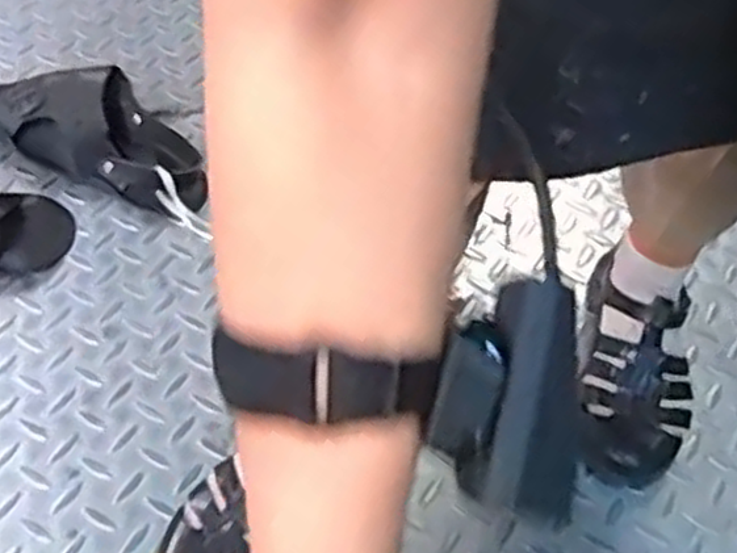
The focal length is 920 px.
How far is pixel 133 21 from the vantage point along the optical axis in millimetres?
1050

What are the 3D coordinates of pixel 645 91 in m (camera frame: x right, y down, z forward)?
(0.147, -0.101, 0.506)

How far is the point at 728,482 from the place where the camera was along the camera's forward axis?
791 millimetres

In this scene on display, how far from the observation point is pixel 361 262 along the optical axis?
0.25 m

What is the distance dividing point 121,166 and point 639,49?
21.01 inches

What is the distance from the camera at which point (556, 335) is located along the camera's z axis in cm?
27.7

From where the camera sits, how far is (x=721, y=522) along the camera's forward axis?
2.533 ft

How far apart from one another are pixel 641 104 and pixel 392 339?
1.018 ft

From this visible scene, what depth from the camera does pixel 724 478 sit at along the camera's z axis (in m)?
0.79

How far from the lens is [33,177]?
0.88m

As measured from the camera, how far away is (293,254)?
241 millimetres

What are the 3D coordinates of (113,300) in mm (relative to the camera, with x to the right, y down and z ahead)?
(-228, 20, 809)

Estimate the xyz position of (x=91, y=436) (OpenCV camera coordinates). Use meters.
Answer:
(-0.220, 0.125, 0.724)

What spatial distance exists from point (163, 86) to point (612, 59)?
2.046ft

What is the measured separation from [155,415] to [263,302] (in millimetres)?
524

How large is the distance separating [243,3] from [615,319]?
0.65 m

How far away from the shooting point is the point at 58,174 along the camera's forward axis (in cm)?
88.2
